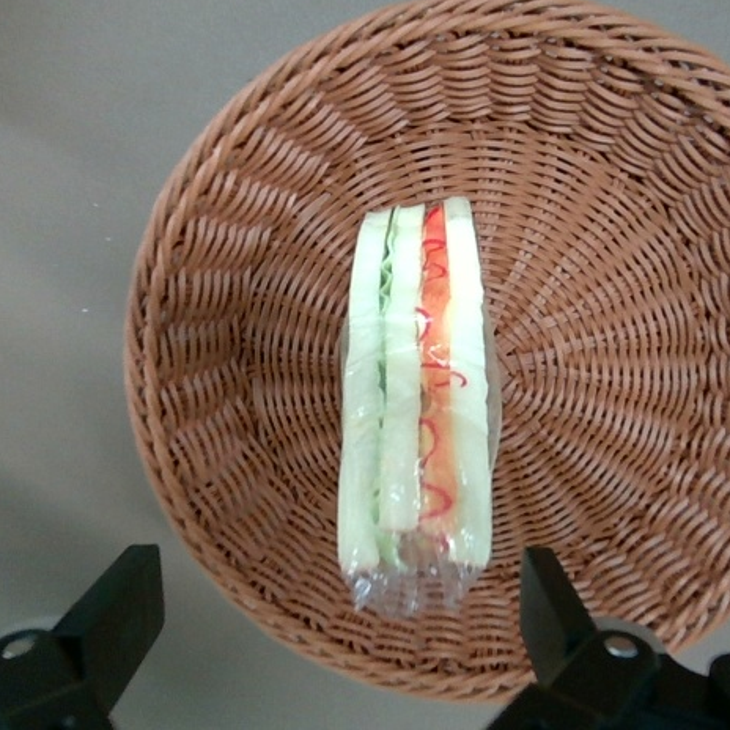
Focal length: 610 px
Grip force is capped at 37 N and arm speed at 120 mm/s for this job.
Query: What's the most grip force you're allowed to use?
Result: 37 N
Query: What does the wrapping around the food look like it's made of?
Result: Clear plastic film
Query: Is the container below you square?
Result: No, the container is round.
Query: Shift the hand to face the sandwich located at (416,390): how much over and up or down?
Result: 2.1 cm to the right, 3.5 cm up.
Query: Left or right: where is the basket located at (653,291) relative to the jaws?
Result: Right.
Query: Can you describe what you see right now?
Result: A wrapped sandwich with green and orange-red fillings lies in a round brown woven basket on a grey surface, with two black gripper fingers at the bottom edge.
